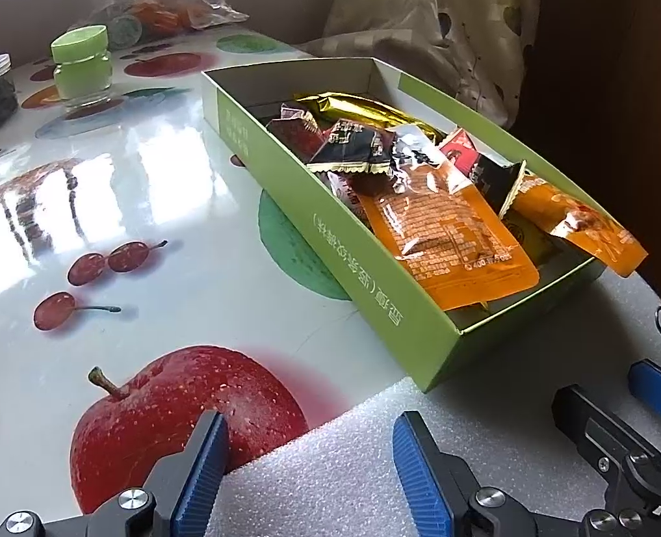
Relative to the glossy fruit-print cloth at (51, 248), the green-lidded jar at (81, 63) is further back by 95 mm.
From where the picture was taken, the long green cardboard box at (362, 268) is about 143 mm away.
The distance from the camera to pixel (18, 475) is 90 mm.
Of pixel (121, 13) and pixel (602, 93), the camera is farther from pixel (602, 93).
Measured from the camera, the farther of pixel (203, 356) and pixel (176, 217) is pixel (176, 217).
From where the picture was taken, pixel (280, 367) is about 138 mm away.
